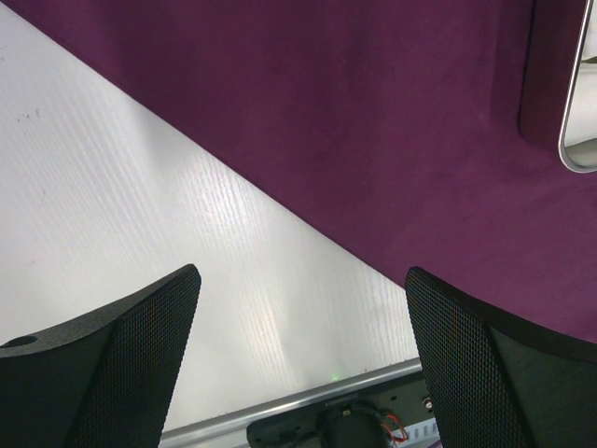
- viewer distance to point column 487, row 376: 0.09 m
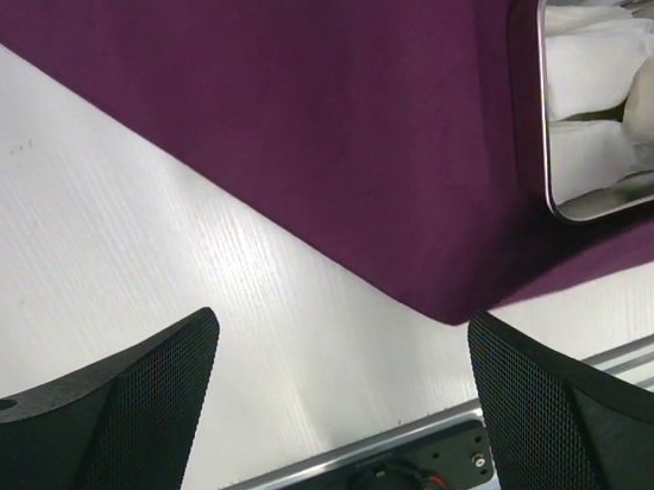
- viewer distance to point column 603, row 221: 0.35 m
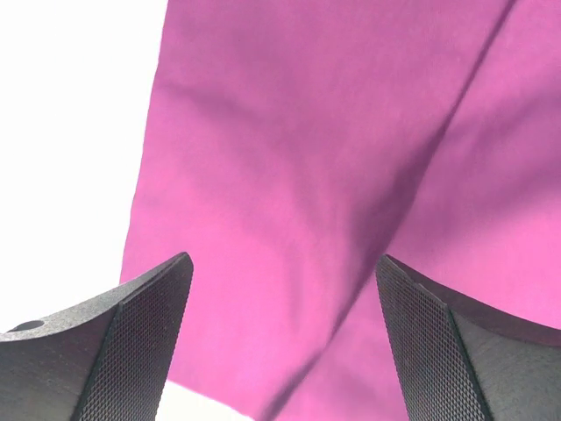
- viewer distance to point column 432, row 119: 0.21 m
